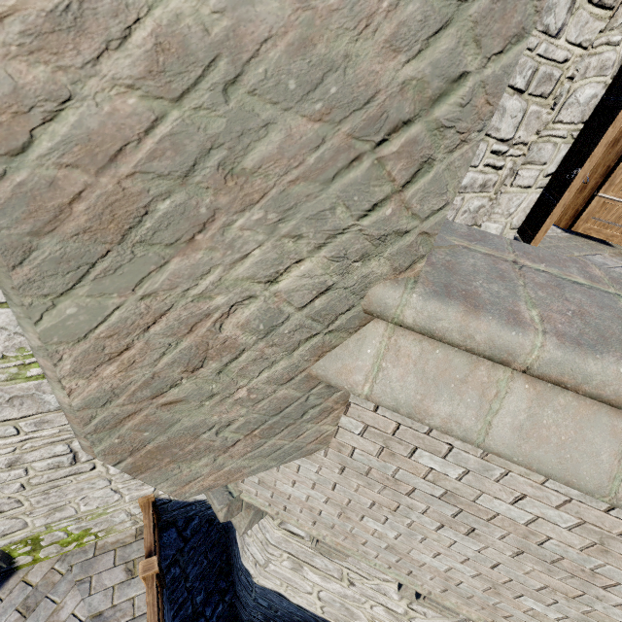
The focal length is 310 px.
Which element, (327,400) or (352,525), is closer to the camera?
(327,400)

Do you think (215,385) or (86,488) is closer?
(215,385)

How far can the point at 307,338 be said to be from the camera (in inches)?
45.6

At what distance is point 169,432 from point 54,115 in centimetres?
103

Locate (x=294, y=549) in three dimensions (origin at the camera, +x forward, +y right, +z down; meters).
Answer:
(4.49, -0.23, 3.44)

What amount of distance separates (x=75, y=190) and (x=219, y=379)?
27.7 inches

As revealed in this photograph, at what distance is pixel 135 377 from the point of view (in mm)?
939

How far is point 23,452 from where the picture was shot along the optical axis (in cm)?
371

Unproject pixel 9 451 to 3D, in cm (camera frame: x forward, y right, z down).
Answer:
(361, -350, 163)

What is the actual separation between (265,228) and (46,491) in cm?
570

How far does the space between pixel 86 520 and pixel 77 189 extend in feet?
22.3

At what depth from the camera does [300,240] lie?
868 millimetres

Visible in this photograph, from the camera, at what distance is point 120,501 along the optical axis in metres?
5.25

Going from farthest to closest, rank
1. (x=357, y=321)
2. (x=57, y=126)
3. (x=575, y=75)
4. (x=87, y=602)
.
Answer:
(x=87, y=602), (x=575, y=75), (x=357, y=321), (x=57, y=126)

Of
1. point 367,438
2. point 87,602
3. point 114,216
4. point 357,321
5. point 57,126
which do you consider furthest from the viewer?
point 87,602

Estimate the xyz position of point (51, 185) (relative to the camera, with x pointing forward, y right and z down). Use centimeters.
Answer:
(57, -48, -23)

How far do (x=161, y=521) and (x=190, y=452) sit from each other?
677cm

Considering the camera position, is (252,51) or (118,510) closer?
(252,51)

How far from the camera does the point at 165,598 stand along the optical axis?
633 cm

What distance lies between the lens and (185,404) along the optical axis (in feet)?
3.64

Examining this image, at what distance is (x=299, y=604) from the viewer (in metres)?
5.98

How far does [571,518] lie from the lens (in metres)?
1.50

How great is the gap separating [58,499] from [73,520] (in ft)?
2.76
